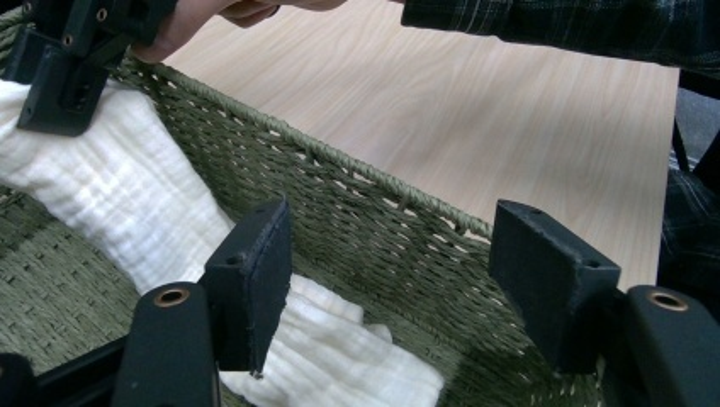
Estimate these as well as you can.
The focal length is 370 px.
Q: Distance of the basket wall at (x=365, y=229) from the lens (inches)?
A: About 7.9 inches.
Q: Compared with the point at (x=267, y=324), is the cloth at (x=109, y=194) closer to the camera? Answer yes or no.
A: No.
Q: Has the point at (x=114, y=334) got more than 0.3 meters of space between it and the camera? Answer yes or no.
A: No.
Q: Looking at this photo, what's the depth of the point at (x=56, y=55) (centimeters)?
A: About 15.7 centimeters.
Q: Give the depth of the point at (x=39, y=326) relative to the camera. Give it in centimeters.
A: About 23.2 centimeters.
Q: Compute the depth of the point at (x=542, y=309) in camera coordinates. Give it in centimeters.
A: About 8.1 centimeters.
